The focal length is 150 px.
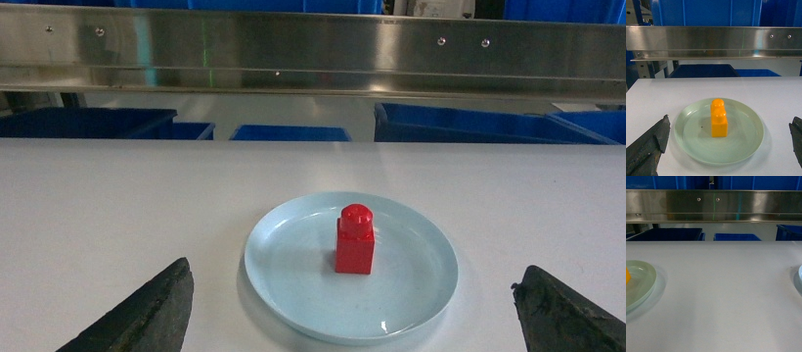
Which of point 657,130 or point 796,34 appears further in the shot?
point 796,34

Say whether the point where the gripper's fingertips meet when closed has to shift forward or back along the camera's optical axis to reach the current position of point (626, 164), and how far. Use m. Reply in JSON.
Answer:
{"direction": "back", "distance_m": 0.036}

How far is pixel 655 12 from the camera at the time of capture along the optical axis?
16.26 inches

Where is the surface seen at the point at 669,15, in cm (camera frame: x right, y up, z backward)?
(-12.3, 20.1, -41.6)

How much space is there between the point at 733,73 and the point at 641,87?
0.486 m

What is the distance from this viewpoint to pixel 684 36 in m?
0.434

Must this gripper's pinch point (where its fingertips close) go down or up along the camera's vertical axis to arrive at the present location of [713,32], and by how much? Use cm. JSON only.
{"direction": "up", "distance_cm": 18.8}

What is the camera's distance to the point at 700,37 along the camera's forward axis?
17.23 inches

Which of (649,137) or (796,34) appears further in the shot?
(796,34)

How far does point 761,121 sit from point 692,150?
0.151 m

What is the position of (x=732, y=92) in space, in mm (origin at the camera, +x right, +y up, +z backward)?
(58, -13, -453)

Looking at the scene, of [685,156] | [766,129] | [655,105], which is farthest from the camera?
[655,105]

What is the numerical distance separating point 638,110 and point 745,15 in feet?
1.265

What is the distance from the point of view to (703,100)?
0.373 metres

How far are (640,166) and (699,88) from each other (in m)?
0.401

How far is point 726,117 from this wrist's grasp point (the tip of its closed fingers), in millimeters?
245

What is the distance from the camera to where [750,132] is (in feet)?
0.989

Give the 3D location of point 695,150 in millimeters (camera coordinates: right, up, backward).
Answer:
(-34, -114, -264)

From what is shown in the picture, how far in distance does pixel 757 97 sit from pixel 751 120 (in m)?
0.124

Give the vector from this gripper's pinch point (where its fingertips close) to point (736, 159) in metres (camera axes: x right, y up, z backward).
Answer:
(0.028, -0.096, -0.146)

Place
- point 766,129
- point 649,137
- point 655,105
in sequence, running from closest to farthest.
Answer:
point 649,137 → point 766,129 → point 655,105

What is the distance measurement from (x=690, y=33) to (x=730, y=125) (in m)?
0.285

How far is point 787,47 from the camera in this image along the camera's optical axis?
0.477 metres

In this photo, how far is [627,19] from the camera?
1.710 feet

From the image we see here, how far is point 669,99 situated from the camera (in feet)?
1.367

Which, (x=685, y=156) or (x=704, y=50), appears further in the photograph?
(x=704, y=50)

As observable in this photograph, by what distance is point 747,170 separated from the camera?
23.8 cm
